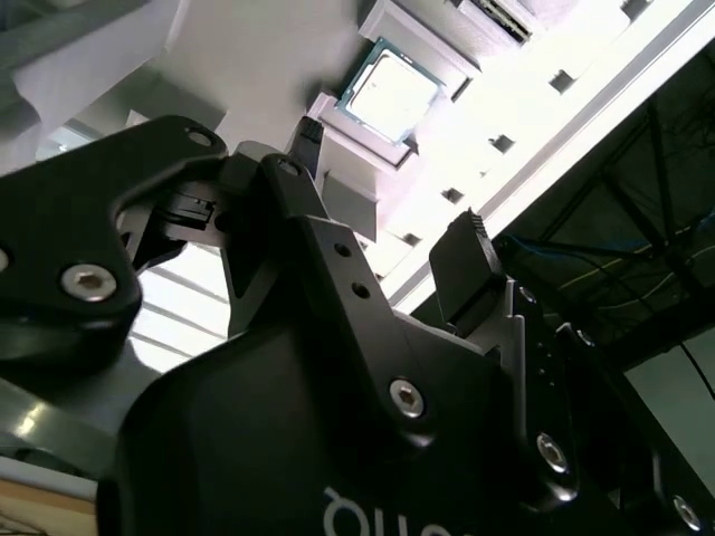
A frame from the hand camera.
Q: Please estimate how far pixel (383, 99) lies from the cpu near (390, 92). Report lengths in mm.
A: Approx. 5 millimetres.
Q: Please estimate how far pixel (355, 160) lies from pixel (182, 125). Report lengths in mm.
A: Approx. 143 millimetres.
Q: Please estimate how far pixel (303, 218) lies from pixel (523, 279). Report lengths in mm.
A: Approx. 1415 millimetres.
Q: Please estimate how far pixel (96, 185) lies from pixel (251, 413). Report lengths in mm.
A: Approx. 48 millimetres.
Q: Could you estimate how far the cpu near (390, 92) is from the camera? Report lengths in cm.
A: Approx. 20.2 centimetres.
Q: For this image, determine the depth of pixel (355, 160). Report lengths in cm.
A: Approx. 24.0 centimetres.
